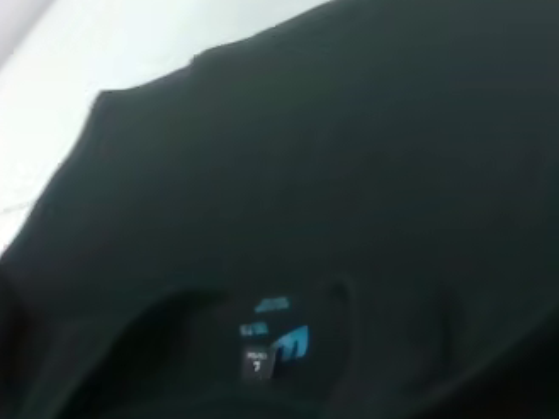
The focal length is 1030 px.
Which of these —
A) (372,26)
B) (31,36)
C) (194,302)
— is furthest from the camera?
(31,36)

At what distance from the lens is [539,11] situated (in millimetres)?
462

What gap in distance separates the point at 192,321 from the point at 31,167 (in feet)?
1.21

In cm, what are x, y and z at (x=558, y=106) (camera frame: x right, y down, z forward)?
(11.1, -4.1, 40.6)

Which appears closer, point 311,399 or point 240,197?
point 311,399

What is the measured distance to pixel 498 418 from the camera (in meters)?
0.30

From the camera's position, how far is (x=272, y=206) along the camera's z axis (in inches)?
19.24

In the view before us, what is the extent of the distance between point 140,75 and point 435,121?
1.220 feet

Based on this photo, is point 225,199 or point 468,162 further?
point 225,199

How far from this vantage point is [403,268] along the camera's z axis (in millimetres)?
393

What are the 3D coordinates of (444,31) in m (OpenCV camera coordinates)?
(0.080, -0.087, 0.502)

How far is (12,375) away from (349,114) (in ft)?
0.69

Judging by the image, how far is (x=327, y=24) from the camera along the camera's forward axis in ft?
1.94

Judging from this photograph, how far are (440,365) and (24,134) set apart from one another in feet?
1.95

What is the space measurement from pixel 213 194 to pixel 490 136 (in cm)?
16.7

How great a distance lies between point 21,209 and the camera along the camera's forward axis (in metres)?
0.73

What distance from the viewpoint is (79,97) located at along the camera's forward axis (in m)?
0.84

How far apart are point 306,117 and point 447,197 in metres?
0.14

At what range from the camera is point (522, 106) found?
0.42 metres

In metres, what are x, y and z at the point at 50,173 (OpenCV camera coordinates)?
(-0.163, -0.025, 0.747)

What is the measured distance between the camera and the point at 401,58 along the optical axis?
0.51 metres

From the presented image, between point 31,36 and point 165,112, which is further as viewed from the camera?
point 31,36

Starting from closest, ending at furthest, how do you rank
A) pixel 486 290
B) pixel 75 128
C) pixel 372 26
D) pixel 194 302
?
pixel 486 290, pixel 194 302, pixel 372 26, pixel 75 128
